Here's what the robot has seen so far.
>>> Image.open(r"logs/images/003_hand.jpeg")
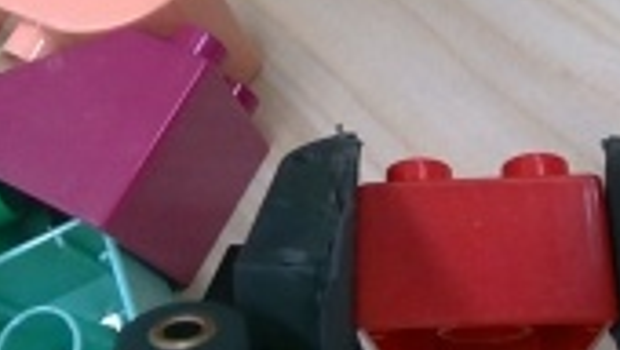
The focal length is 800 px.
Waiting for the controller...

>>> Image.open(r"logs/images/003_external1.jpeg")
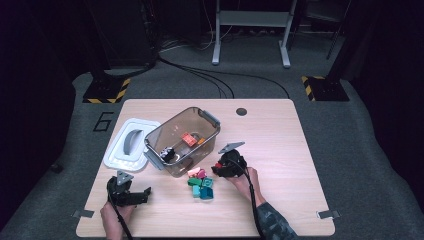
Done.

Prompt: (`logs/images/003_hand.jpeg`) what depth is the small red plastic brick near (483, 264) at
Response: approx. 9.0 cm

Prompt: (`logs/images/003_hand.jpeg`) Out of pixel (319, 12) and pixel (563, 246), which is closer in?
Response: pixel (563, 246)

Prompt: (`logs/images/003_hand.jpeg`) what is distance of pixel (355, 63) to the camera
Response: approx. 14.9 cm

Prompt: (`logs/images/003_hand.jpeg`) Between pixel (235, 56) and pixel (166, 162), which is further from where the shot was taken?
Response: pixel (235, 56)

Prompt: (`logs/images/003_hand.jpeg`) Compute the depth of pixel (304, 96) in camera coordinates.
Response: approx. 14.9 cm

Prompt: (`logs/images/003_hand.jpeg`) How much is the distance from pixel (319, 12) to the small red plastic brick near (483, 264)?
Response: approx. 8.0 cm

